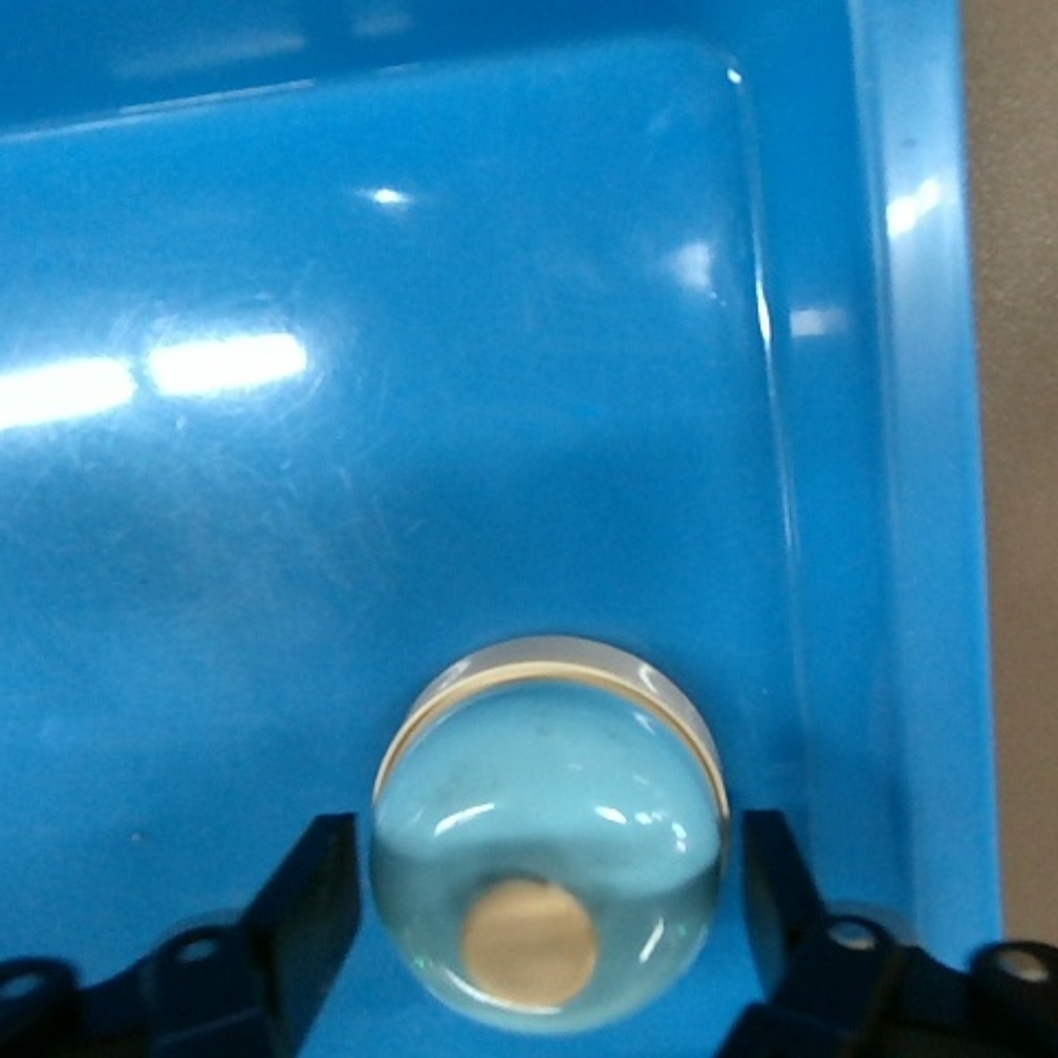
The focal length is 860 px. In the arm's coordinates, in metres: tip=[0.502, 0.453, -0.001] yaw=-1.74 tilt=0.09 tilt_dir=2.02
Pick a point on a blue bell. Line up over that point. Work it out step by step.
Blue bell: pixel (549, 829)
Where the gripper would land: (548, 842)
Gap right in the image ≈ 0.005 m
Gap up in the image ≈ 0.021 m
Image right, in the arm's axes = (cos(yaw), sin(yaw)) = (cos(-1.74), sin(-1.74)) = (-0.168, -0.986)
Image up, in the arm's axes = (-sin(yaw), cos(yaw)) = (0.986, -0.168)
Move = gap right · image right + gap up · image up = 0.005 · (-0.168, -0.986) + 0.021 · (0.986, -0.168) = (0.020, -0.008) m
Goal = tip + move = (0.502, 0.453) + (0.020, -0.008) = (0.522, 0.445) m
Distance to move = √(0.020² + (-0.008)²) = 0.022 m
Already lined up (within 0.02 m)? 0.022 ≥ 0.02, so no
